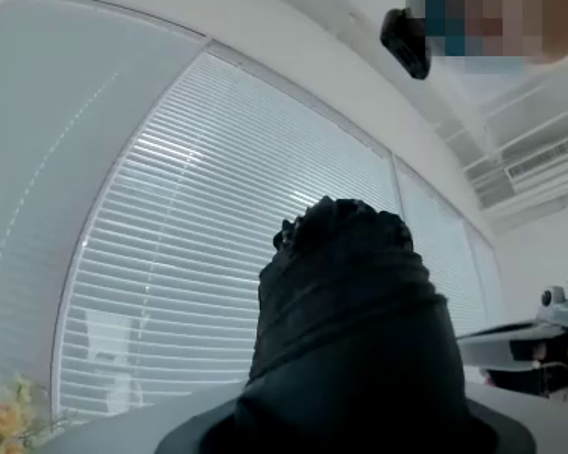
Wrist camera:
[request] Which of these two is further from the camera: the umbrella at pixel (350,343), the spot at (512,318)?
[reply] the spot at (512,318)
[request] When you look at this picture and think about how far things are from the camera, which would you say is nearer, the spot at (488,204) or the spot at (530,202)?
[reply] the spot at (530,202)
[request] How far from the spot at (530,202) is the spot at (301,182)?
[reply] 10.5ft
